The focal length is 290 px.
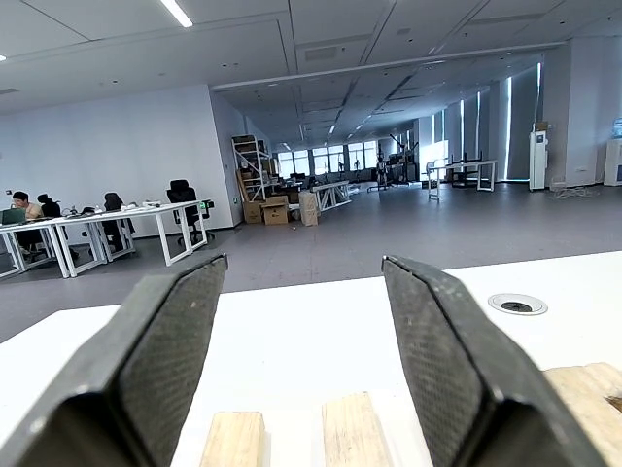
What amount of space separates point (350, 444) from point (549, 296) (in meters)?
0.33

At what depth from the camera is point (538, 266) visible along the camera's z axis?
0.45 meters

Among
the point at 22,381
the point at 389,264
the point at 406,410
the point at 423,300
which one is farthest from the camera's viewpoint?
the point at 22,381

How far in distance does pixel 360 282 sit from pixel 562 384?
29.1 centimetres

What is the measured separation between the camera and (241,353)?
32.1 centimetres

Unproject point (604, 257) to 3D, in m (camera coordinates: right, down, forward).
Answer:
(0.459, 0.014, 0.456)

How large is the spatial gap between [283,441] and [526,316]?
0.950 ft

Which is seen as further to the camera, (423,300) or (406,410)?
(406,410)

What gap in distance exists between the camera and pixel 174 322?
67 millimetres

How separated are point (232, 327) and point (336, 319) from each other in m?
0.13

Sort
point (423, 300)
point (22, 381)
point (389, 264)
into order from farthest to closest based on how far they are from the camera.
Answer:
point (22, 381) → point (389, 264) → point (423, 300)

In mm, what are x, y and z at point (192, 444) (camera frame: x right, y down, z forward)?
(-86, 143, 217)

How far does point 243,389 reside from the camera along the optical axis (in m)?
0.27

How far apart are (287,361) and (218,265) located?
0.23 metres

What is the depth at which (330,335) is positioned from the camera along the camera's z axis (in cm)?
33.6

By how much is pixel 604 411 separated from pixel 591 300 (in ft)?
0.76

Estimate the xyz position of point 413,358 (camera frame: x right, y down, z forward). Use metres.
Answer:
(0.026, 0.028, 0.075)

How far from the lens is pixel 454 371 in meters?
0.06

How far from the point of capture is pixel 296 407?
239 mm

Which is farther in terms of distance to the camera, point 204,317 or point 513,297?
point 513,297

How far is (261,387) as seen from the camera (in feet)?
0.87

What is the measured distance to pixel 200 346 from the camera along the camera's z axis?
80mm

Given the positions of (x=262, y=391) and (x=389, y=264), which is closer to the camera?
(x=389, y=264)
